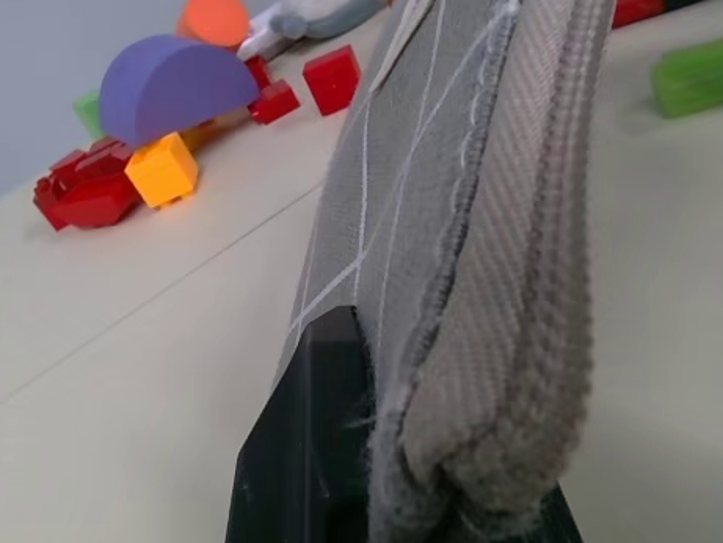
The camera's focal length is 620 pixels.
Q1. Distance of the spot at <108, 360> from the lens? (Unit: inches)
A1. Depth: 10.1 inches.

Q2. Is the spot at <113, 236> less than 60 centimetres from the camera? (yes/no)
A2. Yes.

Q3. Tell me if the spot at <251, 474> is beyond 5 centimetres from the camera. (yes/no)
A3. Yes.

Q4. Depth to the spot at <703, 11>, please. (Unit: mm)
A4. Its depth is about 292 millimetres.

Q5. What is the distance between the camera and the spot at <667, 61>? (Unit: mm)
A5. Estimated at 237 millimetres.

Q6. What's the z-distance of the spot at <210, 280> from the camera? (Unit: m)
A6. 0.279 metres, roughly.

